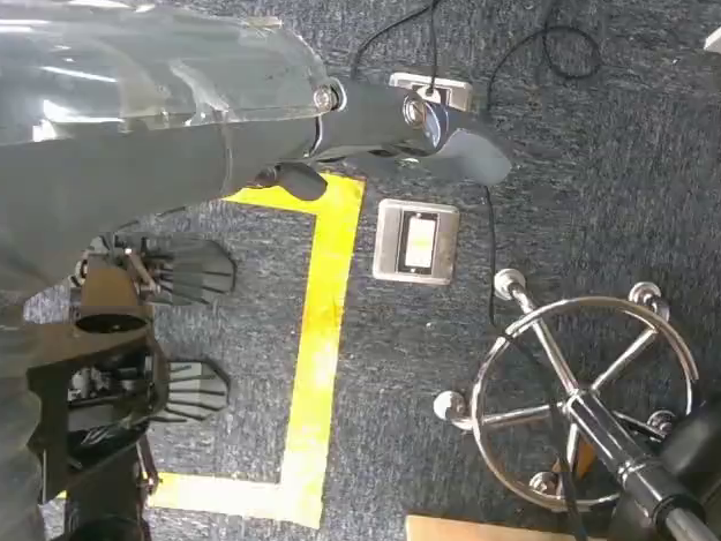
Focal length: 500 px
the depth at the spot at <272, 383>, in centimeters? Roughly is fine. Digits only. 77
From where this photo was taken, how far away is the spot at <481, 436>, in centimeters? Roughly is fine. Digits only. 66
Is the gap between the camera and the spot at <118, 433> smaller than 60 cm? Yep.
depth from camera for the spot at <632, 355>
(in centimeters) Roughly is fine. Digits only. 66
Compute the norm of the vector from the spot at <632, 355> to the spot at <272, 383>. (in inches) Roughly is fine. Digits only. 20
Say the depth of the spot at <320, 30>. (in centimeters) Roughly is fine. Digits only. 69
